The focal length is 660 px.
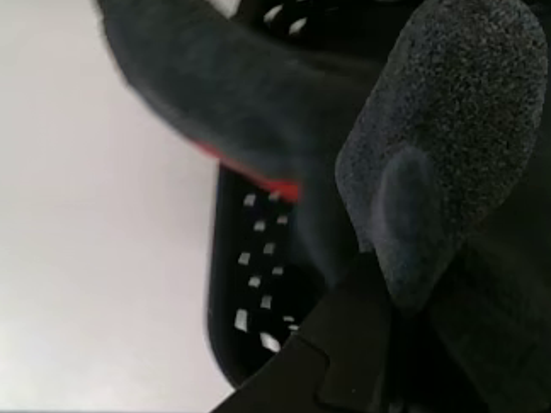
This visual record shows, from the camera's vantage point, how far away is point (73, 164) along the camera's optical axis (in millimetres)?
273

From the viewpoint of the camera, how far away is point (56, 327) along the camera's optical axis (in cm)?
28.4

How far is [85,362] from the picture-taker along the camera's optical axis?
28.2cm

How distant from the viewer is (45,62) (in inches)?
10.71

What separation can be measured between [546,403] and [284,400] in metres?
0.02

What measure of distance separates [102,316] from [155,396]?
0.04 m

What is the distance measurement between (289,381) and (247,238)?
0.15m

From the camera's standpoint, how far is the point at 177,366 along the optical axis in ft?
0.88

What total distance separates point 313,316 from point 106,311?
21.1cm

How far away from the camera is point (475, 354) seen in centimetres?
6.9

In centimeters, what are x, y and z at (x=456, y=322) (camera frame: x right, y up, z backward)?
(2.1, -1.4, -7.7)

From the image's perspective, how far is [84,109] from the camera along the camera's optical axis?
26.9 cm

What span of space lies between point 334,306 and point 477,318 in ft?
0.06

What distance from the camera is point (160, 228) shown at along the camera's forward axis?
0.867 ft

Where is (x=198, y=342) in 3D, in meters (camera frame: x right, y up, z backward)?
(-0.030, -0.053, -0.265)

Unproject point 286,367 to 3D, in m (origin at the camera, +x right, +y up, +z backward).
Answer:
(0.001, -0.016, -0.067)

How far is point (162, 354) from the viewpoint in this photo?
0.887 feet
